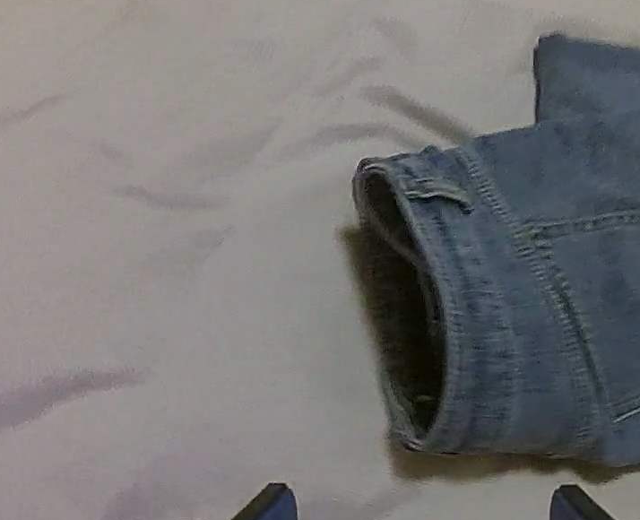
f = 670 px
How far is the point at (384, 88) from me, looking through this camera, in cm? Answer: 42.0 centimetres or so.
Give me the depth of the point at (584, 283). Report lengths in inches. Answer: Roughly 13.2 inches from the viewpoint.
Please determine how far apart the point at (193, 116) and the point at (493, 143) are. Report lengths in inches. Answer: Around 6.8 inches.
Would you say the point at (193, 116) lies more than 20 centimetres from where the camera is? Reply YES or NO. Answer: YES
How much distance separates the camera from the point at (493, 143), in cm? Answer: Close to 38.0 centimetres.
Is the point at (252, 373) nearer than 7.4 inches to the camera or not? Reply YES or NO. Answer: NO
